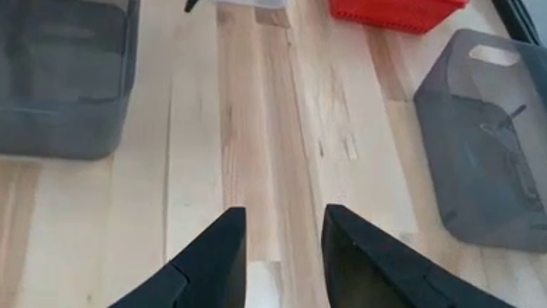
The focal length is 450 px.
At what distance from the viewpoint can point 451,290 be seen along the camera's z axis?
0.068 m

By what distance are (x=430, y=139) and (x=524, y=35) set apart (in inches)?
10.71

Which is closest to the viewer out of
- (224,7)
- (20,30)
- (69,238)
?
(69,238)

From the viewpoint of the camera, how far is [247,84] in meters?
0.445

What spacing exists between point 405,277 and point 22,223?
0.312 meters

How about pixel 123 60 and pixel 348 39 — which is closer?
pixel 123 60

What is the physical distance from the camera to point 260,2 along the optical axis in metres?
0.506

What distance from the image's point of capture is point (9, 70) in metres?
0.370

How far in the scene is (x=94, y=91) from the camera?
0.386 metres

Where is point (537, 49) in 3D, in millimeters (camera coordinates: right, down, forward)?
(269, -107, 480)

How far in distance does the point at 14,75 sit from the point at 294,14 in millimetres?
303

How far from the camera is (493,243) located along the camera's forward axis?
0.420 metres

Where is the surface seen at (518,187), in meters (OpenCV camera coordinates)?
(0.249, 0.034, 0.482)

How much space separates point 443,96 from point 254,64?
0.188 metres

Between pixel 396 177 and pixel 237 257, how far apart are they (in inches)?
14.92

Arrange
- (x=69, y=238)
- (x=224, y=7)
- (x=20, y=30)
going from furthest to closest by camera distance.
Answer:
(x=224, y=7)
(x=20, y=30)
(x=69, y=238)

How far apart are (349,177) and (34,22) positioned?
326mm

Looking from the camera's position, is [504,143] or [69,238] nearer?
[69,238]

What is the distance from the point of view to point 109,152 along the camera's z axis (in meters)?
0.353

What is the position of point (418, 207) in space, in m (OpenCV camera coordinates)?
(0.132, 0.049, 0.430)

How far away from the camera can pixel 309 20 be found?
0.524 m

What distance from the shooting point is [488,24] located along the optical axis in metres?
0.631
